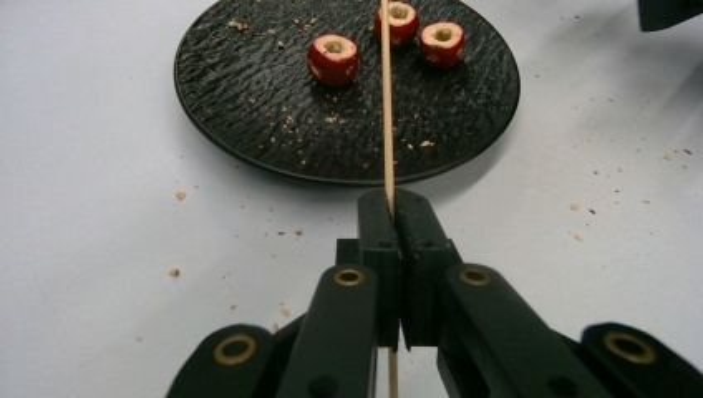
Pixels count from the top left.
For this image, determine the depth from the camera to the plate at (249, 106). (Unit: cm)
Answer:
20.4
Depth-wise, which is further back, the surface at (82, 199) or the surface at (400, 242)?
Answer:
surface at (82, 199)
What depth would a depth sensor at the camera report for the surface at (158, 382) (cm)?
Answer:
13.7
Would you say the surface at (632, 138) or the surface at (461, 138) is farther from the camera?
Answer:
surface at (632, 138)
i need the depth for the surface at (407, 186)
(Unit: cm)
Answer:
19.5
